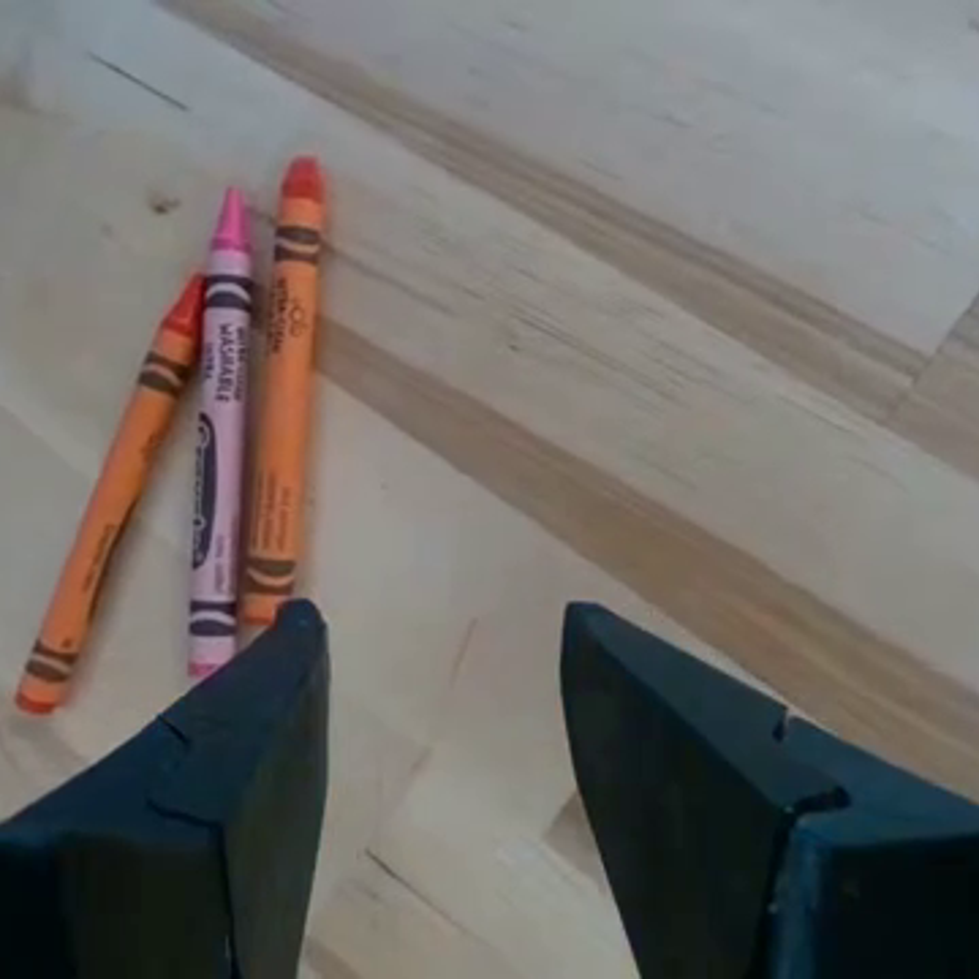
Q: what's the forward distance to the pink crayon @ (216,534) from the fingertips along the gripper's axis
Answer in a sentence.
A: Depth-wise, along the approach, the pink crayon @ (216,534) lies in front of the fingers by 5.7cm.
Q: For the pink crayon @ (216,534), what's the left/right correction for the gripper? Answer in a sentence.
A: Measured left/right from the fingertips, the pink crayon @ (216,534) sits 4.1cm to the left.
